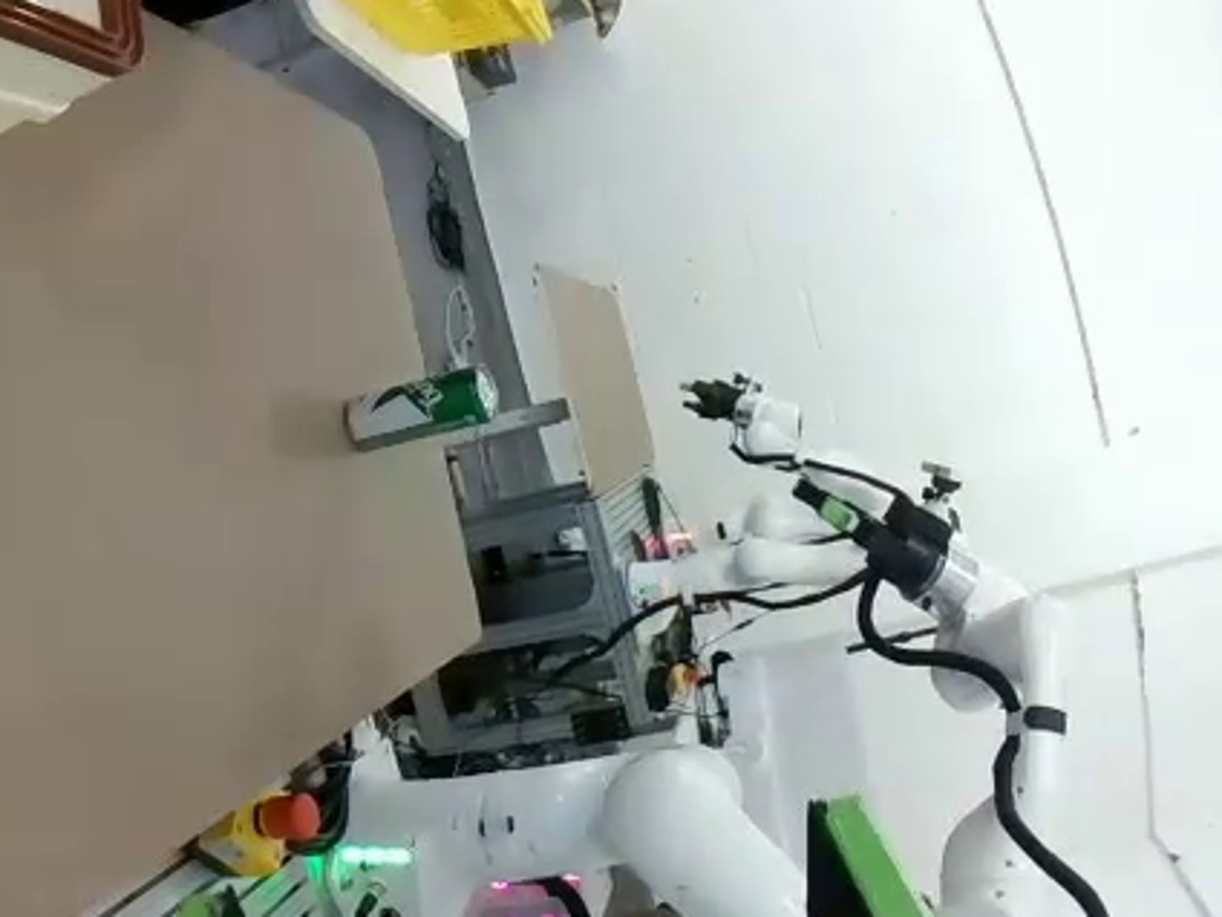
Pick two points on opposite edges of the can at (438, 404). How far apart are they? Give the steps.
Real span ~ 14.3 cm
Edges: (347, 427), (498, 390)
Apparent span = sqrt((498 - 347)**2 + (427 - 390)**2) = 155 px
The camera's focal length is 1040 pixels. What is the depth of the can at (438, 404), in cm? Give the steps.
Depth = focal length * real span / apparent span = 1040 * 14.3 / 155 = 95.9 cm
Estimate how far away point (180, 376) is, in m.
0.695
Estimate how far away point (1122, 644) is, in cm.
365.8
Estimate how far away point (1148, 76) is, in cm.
333.1
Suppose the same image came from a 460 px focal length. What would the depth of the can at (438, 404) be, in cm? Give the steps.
Depth = focal length * real span / apparent span = 460 * 14.3 / 155 = 42.4 cm
